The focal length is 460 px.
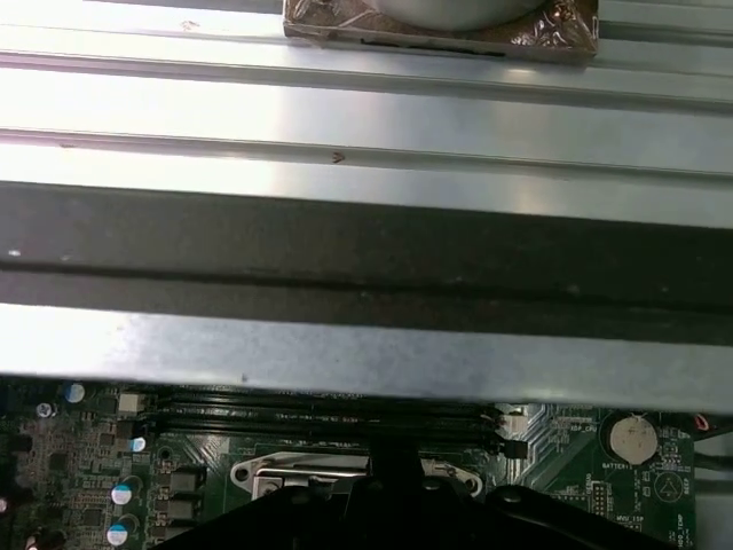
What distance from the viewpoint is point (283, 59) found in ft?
0.755

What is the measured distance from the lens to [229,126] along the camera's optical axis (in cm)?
22.7

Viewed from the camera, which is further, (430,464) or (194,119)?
(194,119)

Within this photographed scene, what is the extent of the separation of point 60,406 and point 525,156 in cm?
24.1

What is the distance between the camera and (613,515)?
18.8 centimetres

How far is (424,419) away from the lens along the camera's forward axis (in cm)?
18.8

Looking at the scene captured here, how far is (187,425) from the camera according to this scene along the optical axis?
185mm

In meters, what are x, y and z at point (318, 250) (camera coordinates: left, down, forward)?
(0.005, -0.003, 0.046)

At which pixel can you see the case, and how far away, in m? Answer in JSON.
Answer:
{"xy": [367, 229], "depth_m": 0.047}

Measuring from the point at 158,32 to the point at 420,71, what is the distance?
0.444 feet

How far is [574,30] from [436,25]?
0.231 ft

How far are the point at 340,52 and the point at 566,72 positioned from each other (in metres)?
0.117

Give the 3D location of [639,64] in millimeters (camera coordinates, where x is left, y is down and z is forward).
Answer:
(-145, -113, 236)

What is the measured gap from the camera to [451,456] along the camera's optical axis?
0.617 ft

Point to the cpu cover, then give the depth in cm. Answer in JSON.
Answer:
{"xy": [288, 470], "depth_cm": 18.3}

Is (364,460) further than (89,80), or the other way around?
(89,80)

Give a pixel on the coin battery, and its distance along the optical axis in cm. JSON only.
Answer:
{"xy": [629, 433], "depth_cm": 18.6}

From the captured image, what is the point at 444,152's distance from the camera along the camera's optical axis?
229mm

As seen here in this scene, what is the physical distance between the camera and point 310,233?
4.6cm
